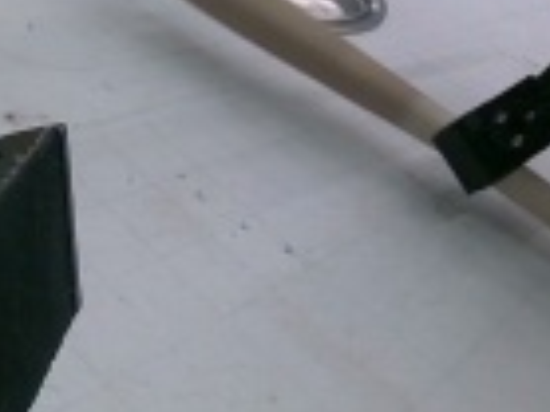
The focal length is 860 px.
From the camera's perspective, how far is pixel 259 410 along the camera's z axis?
19.9cm

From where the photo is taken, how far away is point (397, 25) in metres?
0.434

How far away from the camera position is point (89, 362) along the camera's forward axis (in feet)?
0.628

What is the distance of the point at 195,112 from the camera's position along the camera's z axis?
0.291 metres

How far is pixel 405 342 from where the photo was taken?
9.35 inches

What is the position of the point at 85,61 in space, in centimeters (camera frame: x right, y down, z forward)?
(-6.4, -4.9, 29.1)

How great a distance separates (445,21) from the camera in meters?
0.467

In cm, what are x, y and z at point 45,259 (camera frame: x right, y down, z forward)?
(-2.4, 0.5, 9.1)

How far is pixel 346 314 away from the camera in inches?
9.33

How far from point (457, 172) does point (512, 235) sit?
0.033 metres

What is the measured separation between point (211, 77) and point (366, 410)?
0.149 m

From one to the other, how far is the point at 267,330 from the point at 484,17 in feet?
1.122

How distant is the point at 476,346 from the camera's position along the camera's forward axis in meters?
0.247

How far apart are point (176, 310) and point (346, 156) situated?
114mm

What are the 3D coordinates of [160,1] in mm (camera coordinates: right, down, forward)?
(-47, -84, 351)

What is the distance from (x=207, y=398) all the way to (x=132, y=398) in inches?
0.68

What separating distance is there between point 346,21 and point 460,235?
150mm

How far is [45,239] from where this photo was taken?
9.1cm
